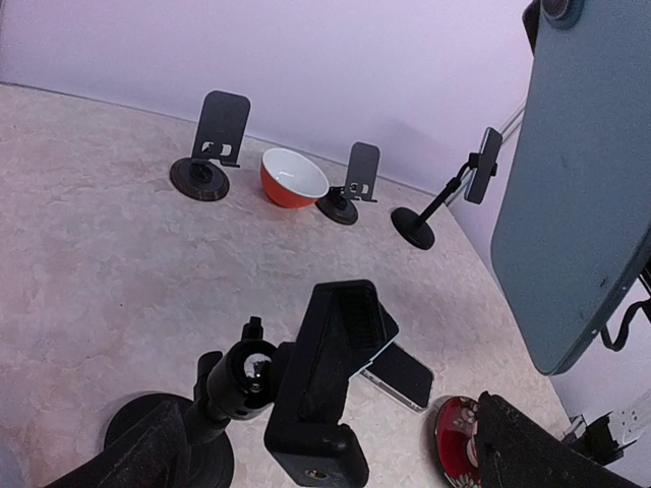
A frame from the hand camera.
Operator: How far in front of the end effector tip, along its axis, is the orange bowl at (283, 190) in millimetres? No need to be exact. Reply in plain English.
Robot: Along the tool axis, the orange bowl sits beyond the tool tip by 439 mm.
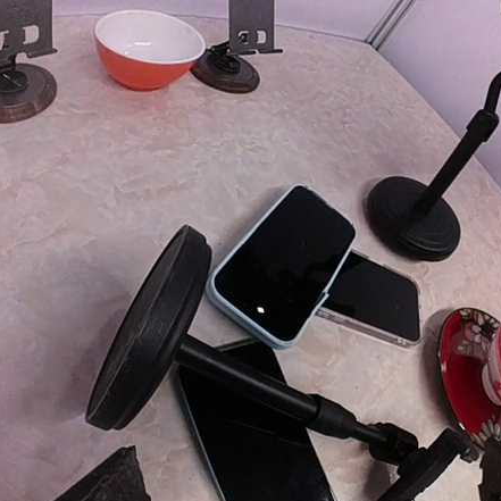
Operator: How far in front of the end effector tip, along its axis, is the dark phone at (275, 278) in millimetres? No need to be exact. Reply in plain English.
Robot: Along the tool axis, the dark phone at (275, 278) sits beyond the tool tip by 197 mm.
